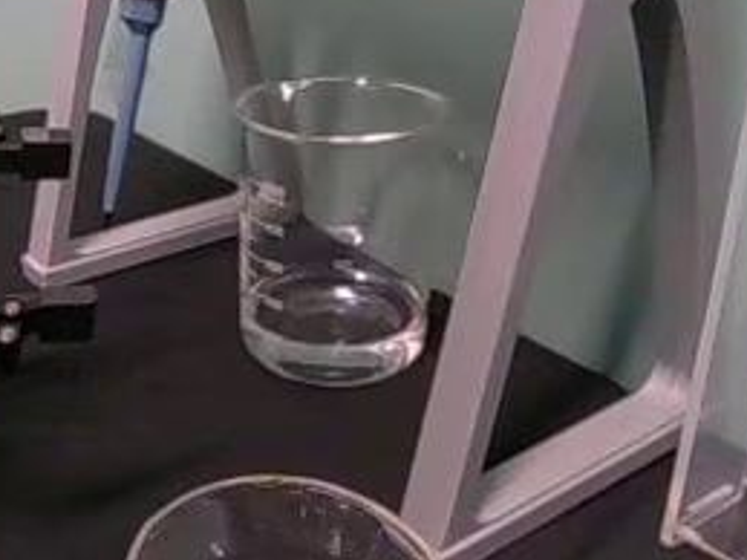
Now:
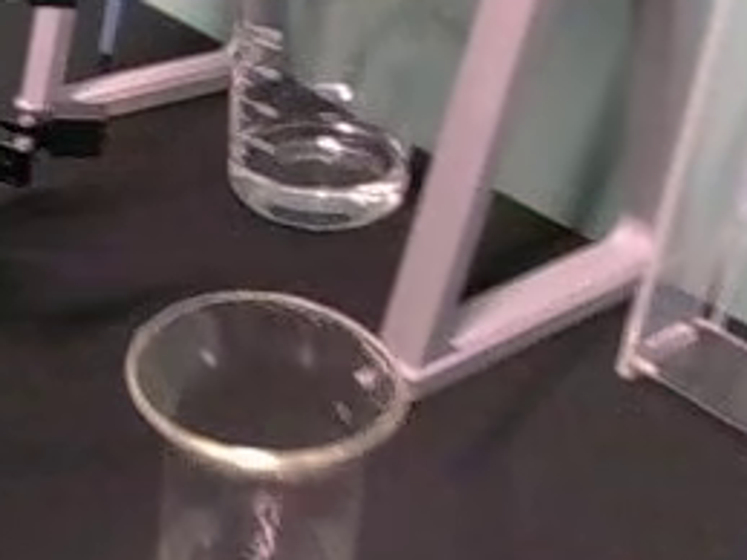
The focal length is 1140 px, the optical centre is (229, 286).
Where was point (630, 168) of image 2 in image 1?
[660, 315]
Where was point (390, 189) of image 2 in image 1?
[409, 338]
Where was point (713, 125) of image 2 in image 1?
[744, 280]
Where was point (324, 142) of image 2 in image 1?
[338, 292]
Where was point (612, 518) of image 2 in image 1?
out of view
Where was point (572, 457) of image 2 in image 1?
out of view
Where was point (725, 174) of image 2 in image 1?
out of view
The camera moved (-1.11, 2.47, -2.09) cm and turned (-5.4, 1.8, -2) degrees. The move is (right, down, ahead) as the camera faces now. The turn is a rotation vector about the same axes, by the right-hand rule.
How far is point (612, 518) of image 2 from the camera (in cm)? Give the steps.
Match in image 1: out of view, so can't triangulate
Depth ~ 36.8 cm
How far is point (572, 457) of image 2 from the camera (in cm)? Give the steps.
Match in image 1: out of view, so can't triangulate
Depth ~ 39.3 cm
